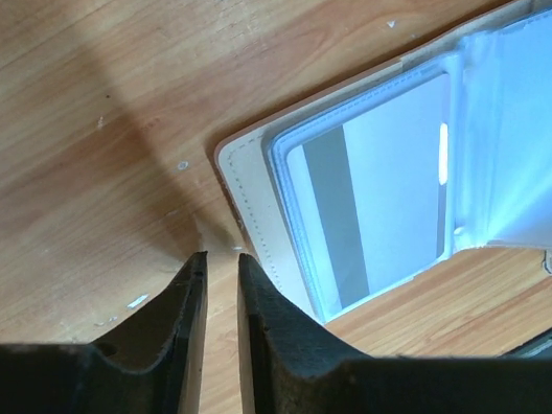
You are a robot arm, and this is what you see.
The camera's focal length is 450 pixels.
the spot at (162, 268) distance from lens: 6 inches.
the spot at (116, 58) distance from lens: 4 inches.
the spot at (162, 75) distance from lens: 4 inches.
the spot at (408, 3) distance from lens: 5 inches.
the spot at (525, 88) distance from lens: 6 inches.
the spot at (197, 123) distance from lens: 5 inches.
